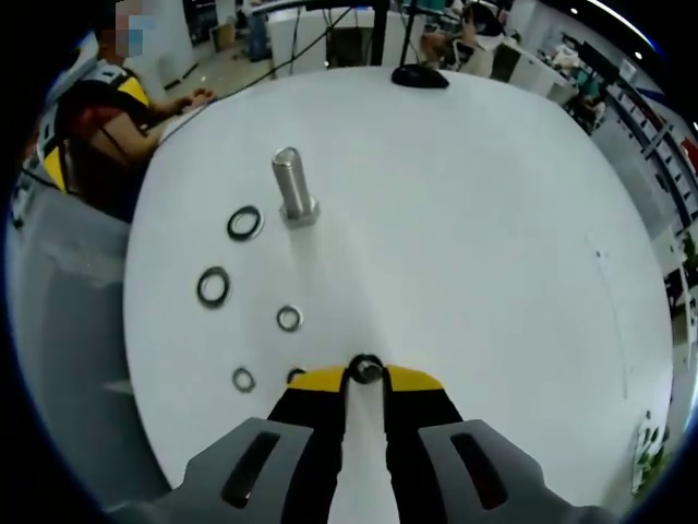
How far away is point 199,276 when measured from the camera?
0.165 m

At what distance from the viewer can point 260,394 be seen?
0.445ft

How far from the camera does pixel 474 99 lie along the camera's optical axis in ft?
1.002

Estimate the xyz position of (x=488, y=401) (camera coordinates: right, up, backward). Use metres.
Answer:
(0.102, -0.105, -0.137)

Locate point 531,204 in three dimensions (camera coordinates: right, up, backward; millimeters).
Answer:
(209, 74, -212)

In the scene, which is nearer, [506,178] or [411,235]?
[411,235]

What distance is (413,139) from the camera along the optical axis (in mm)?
236

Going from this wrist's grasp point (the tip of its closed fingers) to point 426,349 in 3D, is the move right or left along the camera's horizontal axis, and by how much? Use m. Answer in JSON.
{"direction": "right", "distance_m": 0.046}

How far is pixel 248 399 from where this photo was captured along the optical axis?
0.438ft

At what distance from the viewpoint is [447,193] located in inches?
8.10

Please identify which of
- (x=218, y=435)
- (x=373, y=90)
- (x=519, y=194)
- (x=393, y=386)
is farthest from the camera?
(x=373, y=90)

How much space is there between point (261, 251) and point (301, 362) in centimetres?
9.3

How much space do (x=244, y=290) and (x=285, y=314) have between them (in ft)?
0.127

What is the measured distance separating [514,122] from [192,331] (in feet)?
1.801

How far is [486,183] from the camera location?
0.216 metres

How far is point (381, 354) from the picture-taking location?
15.1cm

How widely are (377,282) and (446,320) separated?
6.0cm

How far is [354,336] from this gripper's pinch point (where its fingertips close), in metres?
0.033

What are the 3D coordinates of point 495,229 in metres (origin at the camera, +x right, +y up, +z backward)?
(0.135, 0.036, -0.194)

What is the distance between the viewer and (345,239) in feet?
0.598

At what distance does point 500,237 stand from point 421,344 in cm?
12.9

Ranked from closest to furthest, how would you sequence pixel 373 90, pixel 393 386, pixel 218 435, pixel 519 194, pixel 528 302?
pixel 393 386 → pixel 218 435 → pixel 528 302 → pixel 519 194 → pixel 373 90

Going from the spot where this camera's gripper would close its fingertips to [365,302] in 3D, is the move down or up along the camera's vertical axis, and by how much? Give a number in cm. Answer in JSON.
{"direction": "up", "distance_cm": 3.6}

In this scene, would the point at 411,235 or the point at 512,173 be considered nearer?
the point at 411,235

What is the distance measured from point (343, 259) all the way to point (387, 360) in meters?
0.082

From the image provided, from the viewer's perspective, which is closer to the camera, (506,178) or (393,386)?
(393,386)

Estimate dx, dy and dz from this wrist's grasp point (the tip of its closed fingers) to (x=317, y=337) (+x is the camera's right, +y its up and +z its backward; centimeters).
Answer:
(-3.1, 1.2, -2.8)
